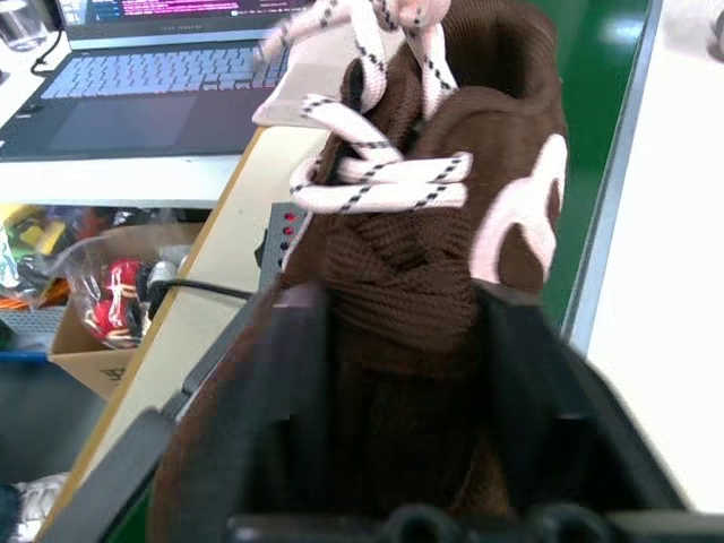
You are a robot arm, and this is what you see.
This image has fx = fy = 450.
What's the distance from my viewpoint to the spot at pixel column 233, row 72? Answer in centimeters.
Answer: 49.9 centimetres.
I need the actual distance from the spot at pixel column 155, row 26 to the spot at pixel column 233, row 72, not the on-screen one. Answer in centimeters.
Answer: 13.9 centimetres.
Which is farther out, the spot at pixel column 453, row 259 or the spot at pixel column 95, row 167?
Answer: The spot at pixel column 95, row 167.
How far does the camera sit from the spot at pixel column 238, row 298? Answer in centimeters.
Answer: 21.4 centimetres.
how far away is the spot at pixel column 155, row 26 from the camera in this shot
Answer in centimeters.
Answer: 54.0 centimetres.
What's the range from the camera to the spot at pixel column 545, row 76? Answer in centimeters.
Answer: 12.1 centimetres.
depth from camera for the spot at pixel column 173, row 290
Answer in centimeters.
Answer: 22.2 centimetres.
